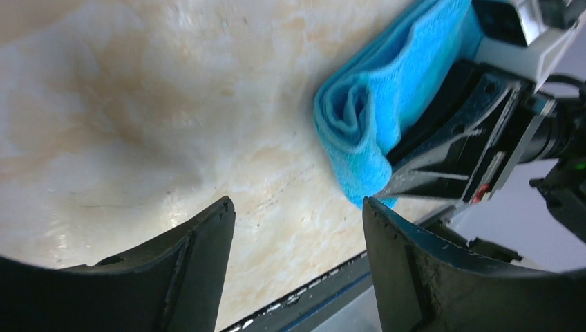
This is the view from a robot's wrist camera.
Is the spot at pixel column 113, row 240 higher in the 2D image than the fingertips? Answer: no
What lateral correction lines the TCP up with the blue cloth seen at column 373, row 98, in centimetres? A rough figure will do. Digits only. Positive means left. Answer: -4
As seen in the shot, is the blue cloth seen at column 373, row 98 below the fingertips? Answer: no
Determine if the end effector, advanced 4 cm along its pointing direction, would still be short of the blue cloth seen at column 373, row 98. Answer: yes
